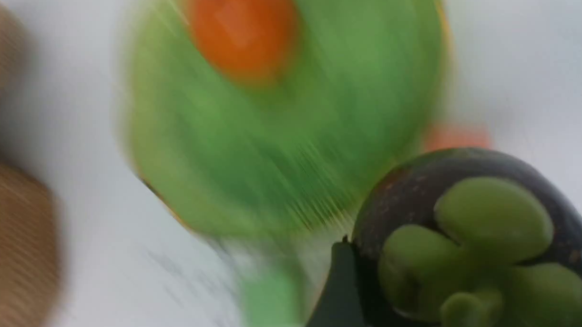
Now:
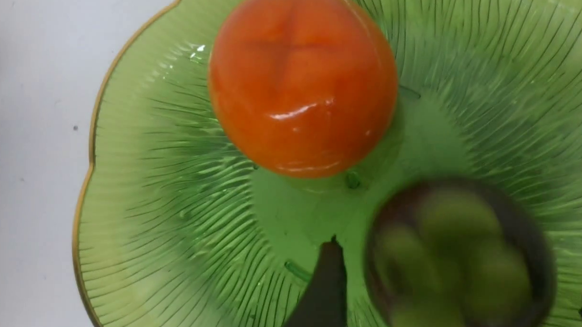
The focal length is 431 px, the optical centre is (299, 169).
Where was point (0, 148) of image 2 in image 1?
[68, 113]
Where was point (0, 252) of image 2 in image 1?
[72, 176]
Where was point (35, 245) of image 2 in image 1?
[96, 168]
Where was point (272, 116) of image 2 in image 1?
[233, 46]
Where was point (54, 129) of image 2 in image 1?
[104, 96]
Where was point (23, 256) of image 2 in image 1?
[88, 176]
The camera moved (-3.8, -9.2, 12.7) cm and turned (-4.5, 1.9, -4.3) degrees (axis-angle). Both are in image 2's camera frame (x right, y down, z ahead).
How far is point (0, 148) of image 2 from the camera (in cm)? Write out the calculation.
Match in image 1: (68, 113)
Lens distortion: small
Corrected for the turn = (68, 113) rotated by (4.5, -1.9, 4.3) degrees = (52, 58)
Shift in y = 58 - 148 = -90 px
Pixels from centre = 58 - 169 = -111 px
Depth = (focal length * move down - pixels from centre * move ahead) / shift = (431 * (-9.2) - (-111) * 12.7) / (-90) = (-3965.2 - (-1409.7)) / (-90) = -2555.5 / (-90) = 28.4 cm
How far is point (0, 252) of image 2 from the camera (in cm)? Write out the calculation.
Match in image 1: (72, 176)
Lens distortion: small
Corrected for the turn = (72, 176) rotated by (4.5, -1.9, 4.3) degrees = (54, 124)
Shift in y = 124 - 252 = -128 px
Pixels from centre = 124 - 169 = -45 px
Depth = (focal length * move down - pixels from centre * move ahead) / shift = (431 * (-9.2) - (-45) * 12.7) / (-128) = (-3965.2 - (-571.5)) / (-128) = -3393.7 / (-128) = 26.5 cm
